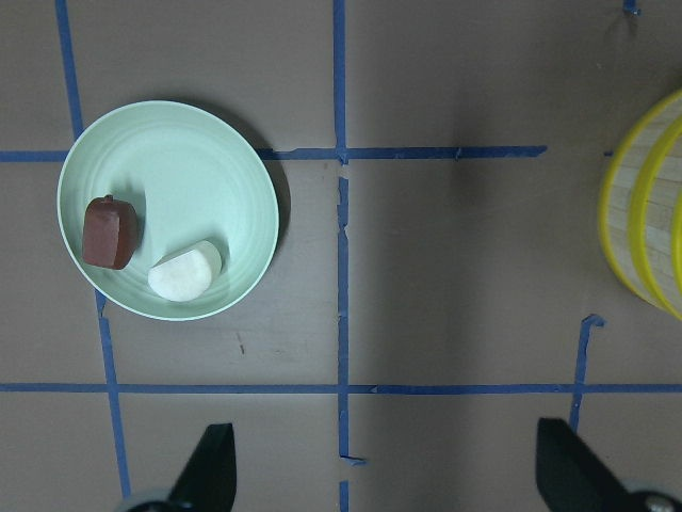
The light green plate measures 0.20 m across.
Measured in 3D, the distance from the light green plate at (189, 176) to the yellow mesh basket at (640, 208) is 0.39 m.
